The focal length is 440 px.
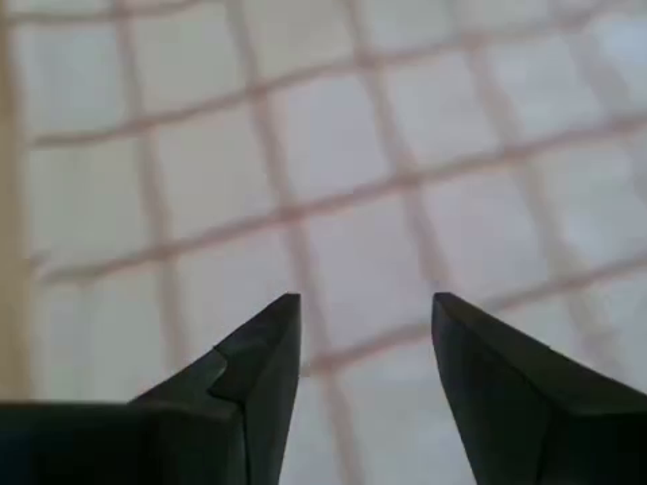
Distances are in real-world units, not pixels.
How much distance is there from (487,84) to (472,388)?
0.566 ft

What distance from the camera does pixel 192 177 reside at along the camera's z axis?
7.82 inches

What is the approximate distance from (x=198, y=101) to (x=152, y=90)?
24 millimetres

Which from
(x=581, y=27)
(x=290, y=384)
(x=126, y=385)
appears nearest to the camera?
(x=290, y=384)

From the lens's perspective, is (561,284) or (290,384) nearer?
(290,384)

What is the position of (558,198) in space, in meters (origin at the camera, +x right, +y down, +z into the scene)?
(0.106, -0.020, 0.193)

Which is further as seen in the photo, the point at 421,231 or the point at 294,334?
the point at 421,231

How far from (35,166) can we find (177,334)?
0.345ft

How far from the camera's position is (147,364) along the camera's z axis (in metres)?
0.178

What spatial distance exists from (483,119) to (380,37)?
0.066 metres

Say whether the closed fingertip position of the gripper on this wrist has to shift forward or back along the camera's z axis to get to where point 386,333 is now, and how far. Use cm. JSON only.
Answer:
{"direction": "forward", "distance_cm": 7.1}

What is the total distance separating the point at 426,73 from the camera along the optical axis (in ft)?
0.690

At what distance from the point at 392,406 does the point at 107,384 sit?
0.116m

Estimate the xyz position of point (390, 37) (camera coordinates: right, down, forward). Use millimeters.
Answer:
(33, -103, 216)

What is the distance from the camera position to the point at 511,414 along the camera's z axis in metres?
0.068

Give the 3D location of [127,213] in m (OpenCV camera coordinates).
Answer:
(-0.088, -0.013, 0.195)

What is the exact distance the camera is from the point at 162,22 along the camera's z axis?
220mm

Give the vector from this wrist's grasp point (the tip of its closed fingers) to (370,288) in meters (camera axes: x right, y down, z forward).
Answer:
(0.008, 0.001, 0.076)

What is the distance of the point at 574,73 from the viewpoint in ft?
0.687

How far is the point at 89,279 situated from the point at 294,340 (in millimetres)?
143

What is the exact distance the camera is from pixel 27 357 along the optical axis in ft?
0.592

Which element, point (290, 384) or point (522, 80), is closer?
point (290, 384)

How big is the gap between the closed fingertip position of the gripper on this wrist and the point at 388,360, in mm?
76

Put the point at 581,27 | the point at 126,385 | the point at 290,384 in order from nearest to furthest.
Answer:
the point at 290,384, the point at 126,385, the point at 581,27

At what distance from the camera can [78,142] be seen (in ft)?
0.670

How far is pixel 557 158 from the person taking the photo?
7.81 inches

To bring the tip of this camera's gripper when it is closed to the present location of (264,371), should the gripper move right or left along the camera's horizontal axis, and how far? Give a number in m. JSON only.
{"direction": "left", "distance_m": 0.021}
